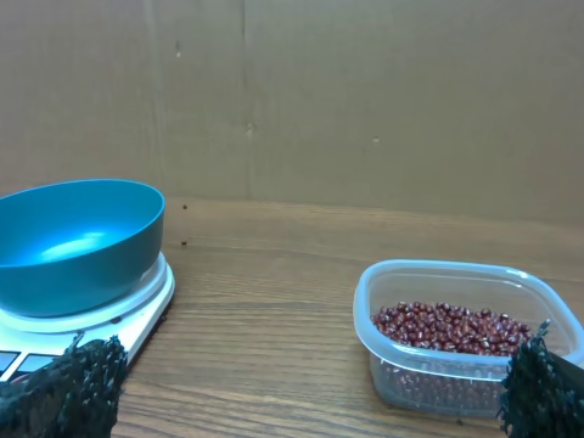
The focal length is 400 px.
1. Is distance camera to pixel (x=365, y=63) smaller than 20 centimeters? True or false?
False.
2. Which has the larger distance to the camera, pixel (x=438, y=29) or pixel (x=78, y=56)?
pixel (x=78, y=56)
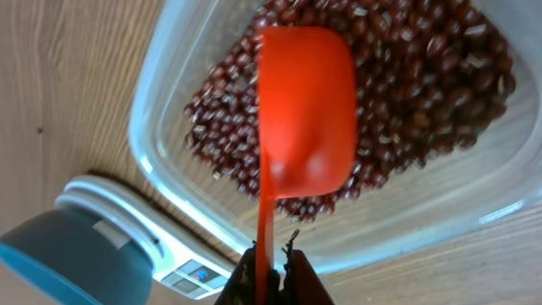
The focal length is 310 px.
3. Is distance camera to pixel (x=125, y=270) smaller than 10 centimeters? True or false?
False.
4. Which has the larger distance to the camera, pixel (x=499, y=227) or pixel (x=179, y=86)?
pixel (x=499, y=227)
